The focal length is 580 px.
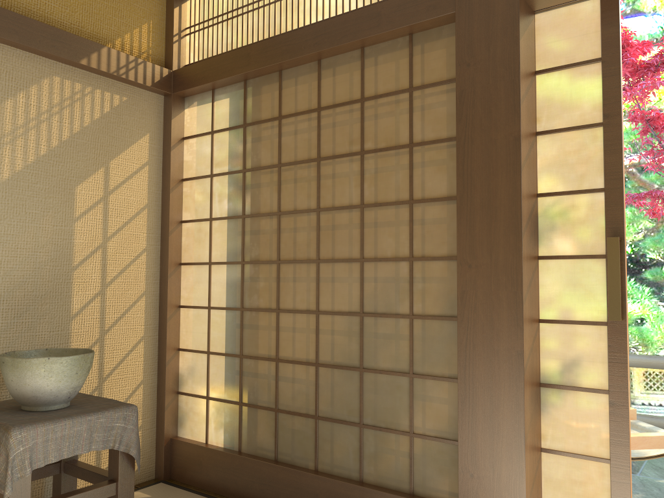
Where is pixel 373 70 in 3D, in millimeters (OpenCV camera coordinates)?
(191, -829, 2669)

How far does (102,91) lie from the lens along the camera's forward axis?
10.2 feet

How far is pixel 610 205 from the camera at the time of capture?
213 cm

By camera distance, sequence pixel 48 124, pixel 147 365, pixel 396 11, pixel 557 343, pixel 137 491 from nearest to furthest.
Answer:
pixel 557 343
pixel 396 11
pixel 48 124
pixel 137 491
pixel 147 365

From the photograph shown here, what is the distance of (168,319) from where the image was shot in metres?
3.31

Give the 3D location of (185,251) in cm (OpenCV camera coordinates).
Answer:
(-86, 2, 338)

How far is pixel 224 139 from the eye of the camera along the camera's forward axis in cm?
323

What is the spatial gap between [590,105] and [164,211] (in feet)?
7.59

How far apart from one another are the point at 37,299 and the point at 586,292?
2.47m

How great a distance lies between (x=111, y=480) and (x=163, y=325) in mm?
1049

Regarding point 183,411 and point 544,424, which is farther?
point 183,411

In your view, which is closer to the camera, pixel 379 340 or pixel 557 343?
pixel 557 343

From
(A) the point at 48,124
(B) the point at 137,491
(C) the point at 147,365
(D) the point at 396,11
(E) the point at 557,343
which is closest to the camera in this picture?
(E) the point at 557,343

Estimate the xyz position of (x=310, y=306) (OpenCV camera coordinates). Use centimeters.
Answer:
(-11, 28, 281)

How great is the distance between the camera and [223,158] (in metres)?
3.23

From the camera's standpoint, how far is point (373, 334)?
102 inches

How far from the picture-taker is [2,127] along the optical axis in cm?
268

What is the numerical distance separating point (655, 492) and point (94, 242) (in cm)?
351

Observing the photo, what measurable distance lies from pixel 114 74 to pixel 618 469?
2975 millimetres

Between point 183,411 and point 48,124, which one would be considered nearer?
point 48,124

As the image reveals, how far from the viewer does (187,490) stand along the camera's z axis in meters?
3.08

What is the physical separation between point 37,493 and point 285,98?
89.9 inches

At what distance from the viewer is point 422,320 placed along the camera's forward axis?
2.46m
